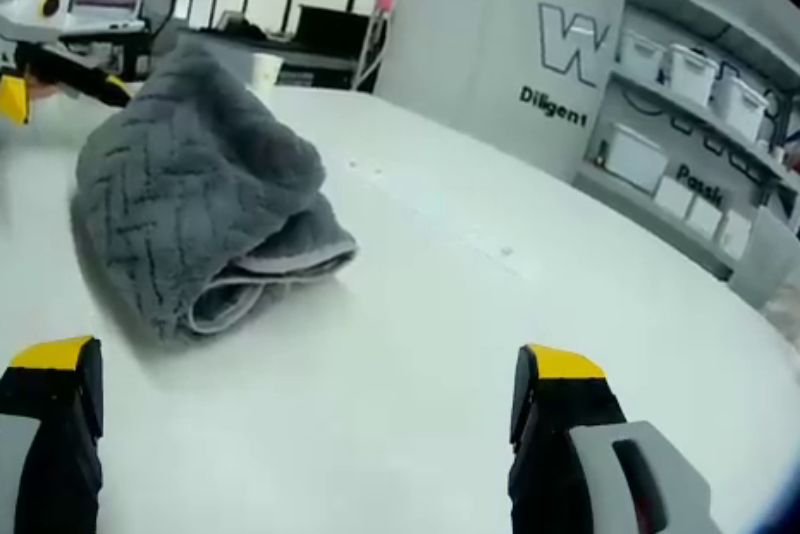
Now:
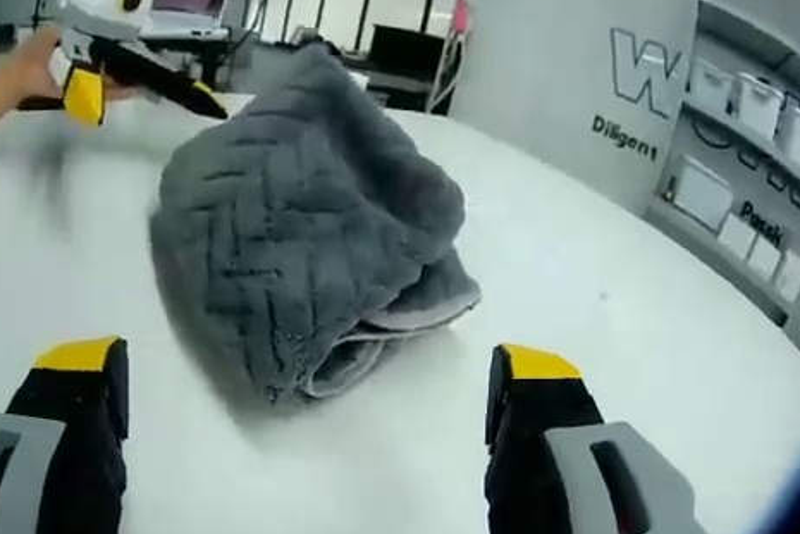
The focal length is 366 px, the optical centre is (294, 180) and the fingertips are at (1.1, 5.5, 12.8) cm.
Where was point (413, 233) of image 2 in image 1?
[270, 188]
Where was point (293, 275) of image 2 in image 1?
[165, 225]
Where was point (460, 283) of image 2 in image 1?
[330, 233]
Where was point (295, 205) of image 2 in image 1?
[168, 170]
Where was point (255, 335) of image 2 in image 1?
[141, 277]
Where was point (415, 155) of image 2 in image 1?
[271, 122]
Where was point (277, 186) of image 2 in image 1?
[155, 156]
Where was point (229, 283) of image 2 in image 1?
[121, 238]
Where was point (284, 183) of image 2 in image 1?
[160, 153]
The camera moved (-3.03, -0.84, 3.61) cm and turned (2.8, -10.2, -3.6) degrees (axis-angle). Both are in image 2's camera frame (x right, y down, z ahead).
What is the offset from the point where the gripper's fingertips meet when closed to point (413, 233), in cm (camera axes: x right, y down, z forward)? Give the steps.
Same point in image 1: (270, 188)
Lens distortion: small
With the camera's turn undone = (270, 188) rotated by (-2.8, 10.2, 3.6) degrees = (334, 207)
Parallax in x = 334 - 413 = -79 px
Pixels from centre = 334 - 294 = 40 px
Depth = (focal length * move right - pixels from centre * move ahead) / parallax = (366 * (-3.03) - 40 * 3.61) / (-79) = (-1108.98 - 144.4) / (-79) = -1253.38 / (-79) = 15.9 cm
Right of the camera ~ 5.4 cm
Down from the camera ~ 2.4 cm
Offset = (right, down, depth) - fingertips = (5.4, 2.4, 15.9) - (1.1, 5.5, 12.8) = (4.3, -3.1, 3.1) cm
Would closing now pinch that exact spot? no
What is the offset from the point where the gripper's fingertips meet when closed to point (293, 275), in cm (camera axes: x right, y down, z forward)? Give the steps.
Same point in image 1: (165, 225)
Lens distortion: too large to triangulate
Estimated depth ~ 13.9 cm
Right of the camera = (x - centre x) * depth / focal length = (293 - 294) * 13.9 / 366 = 0.0 cm
Down from the camera = (y - centre y) * depth / focal length = (275 - 180) * 13.9 / 366 = 3.6 cm
Offset = (right, down, depth) - fingertips = (0.0, 3.6, 13.9) - (1.1, 5.5, 12.8) = (-1.1, -1.9, 1.1) cm
Would closing now pinch that exact spot? no
